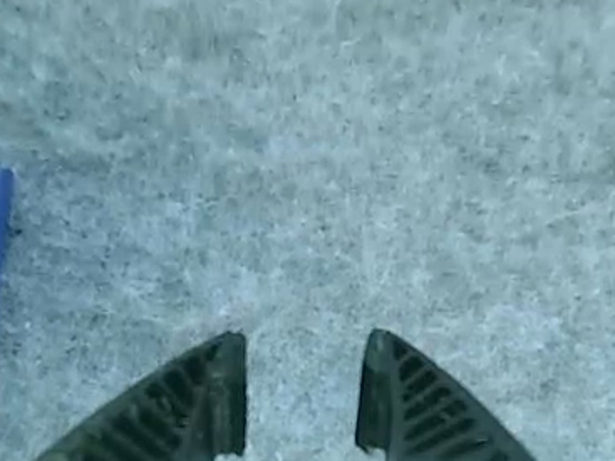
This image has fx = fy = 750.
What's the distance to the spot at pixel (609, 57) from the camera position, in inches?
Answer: around 7.2 in
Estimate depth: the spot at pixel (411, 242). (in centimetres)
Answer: around 17.9 cm
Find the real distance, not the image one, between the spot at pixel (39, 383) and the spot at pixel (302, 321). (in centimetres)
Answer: around 6.2 cm
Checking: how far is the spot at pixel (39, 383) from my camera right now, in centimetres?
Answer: around 17.2 cm
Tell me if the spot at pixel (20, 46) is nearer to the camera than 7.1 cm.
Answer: no
